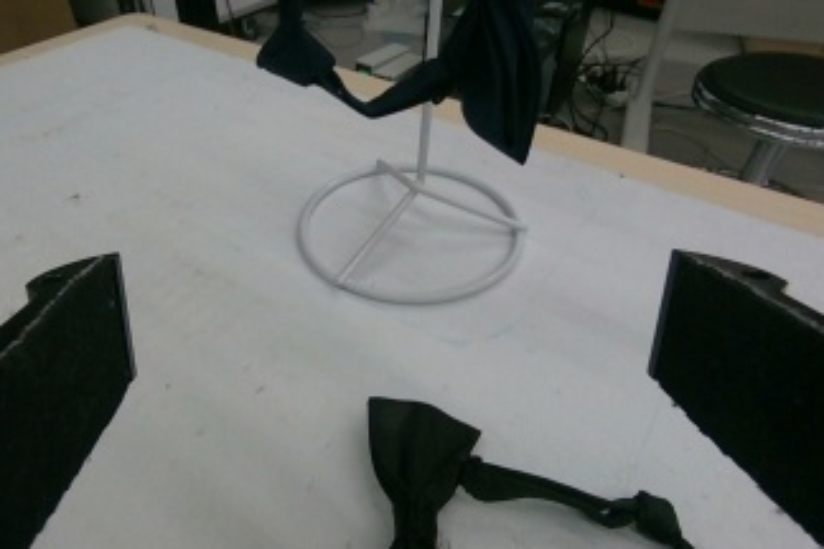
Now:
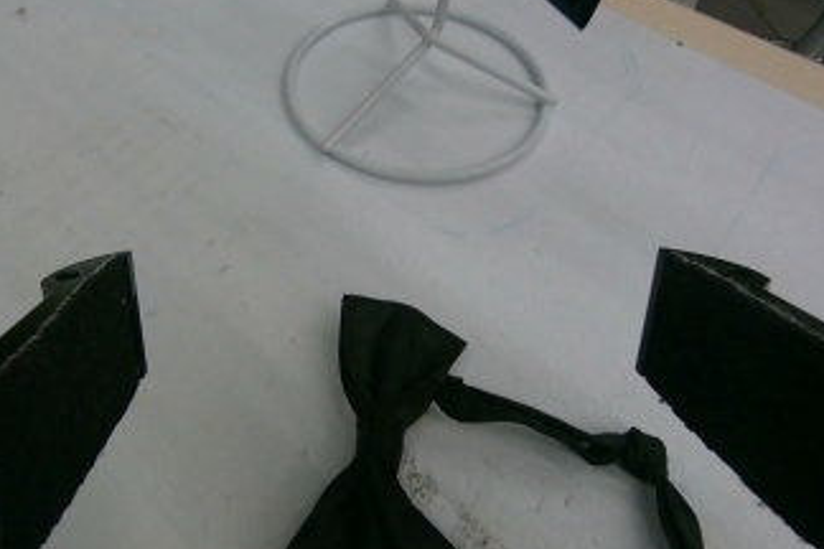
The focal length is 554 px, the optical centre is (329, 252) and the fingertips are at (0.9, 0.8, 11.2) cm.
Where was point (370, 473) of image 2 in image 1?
out of view
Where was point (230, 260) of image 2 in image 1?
[265, 381]
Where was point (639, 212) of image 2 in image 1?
[612, 310]
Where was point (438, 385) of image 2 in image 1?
[460, 464]
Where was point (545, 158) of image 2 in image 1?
[526, 274]
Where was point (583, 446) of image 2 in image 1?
[601, 513]
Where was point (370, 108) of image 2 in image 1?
[372, 247]
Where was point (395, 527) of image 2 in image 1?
out of view
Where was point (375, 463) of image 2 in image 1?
[413, 540]
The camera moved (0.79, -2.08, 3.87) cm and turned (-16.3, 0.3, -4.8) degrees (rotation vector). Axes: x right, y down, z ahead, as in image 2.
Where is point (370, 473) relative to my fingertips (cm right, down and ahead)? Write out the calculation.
Same point in image 1: out of view, so can't triangulate
Depth by eye ~ 16.6 cm
Right of the camera = (x - centre x) * depth / focal length = (370 - 329) * 16.6 / 554 = 1.2 cm
Down from the camera = (y - centre y) * depth / focal length = (473 - 252) * 16.6 / 554 = 6.6 cm
Offset = (right, down, depth) - fingertips = (1.2, 6.6, 16.6) - (0.9, 0.8, 11.2) = (0.3, 5.8, 5.4) cm
Between the fingers? no
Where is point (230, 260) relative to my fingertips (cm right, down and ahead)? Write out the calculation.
Same point in image 1: (265, 381)
Lens distortion: small
Corrected for the turn = (265, 381) rotated by (16.3, -0.3, 4.8) degrees = (260, 216)
Shift in y = 216 - 260 = -44 px
Pixels from centre = 216 - 252 = -36 px
Depth = (focal length * move down - pixels from centre * move ahead) / shift = (554 * (-2.08) - (-36) * 3.87) / (-44) = (-1152.32 - (-139.32)) / (-44) = -1013 / (-44) = 23.0 cm
Right of the camera = (x - centre x) * depth / focal length = (230 - 329) * 23.0 / 554 = -4.1 cm
Down from the camera = (y - centre y) * depth / focal length = (260 - 252) * 23.0 / 554 = 0.3 cm
Offset = (right, down, depth) - fingertips = (-4.1, 0.3, 23.0) - (0.9, 0.8, 11.2) = (-5.0, -0.5, 11.8) cm
Between the fingers? no
